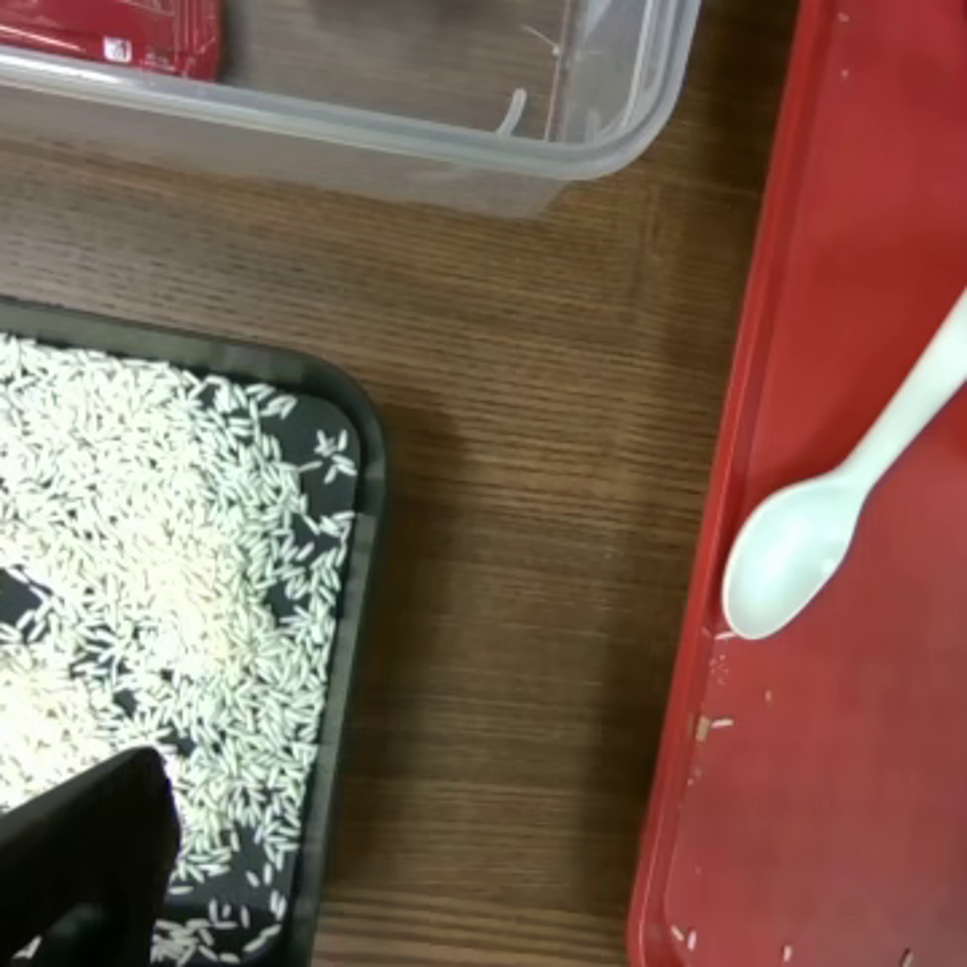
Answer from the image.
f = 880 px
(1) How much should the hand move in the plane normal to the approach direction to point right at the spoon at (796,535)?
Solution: right by 2.3 in, then down by 2.2 in
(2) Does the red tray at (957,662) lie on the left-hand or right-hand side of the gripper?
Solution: right
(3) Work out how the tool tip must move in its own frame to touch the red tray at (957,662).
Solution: right by 4.6 in, then down by 4.1 in, then forward by 6.2 in
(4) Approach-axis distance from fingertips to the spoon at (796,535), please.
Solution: around 6.2 in
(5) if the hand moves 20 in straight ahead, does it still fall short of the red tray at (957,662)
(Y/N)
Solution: N
